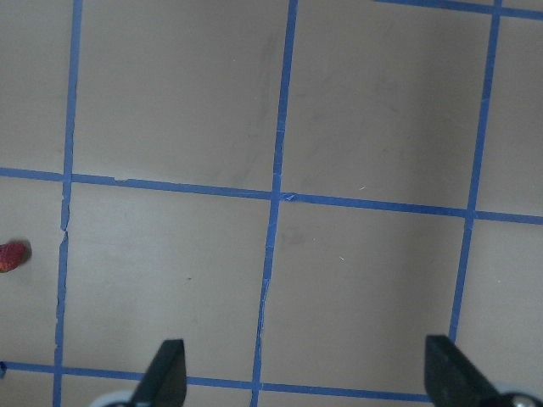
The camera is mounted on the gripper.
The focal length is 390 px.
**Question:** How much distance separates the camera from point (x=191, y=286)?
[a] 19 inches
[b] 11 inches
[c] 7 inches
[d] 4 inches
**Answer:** a

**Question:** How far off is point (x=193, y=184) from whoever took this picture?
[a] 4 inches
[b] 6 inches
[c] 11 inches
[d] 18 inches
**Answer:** d

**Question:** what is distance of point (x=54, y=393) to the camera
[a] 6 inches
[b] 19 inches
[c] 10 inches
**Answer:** b

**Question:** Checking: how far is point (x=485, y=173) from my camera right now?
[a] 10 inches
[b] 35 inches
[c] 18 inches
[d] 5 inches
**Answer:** c

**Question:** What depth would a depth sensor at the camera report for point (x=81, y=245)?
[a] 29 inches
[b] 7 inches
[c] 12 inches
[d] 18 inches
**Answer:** d

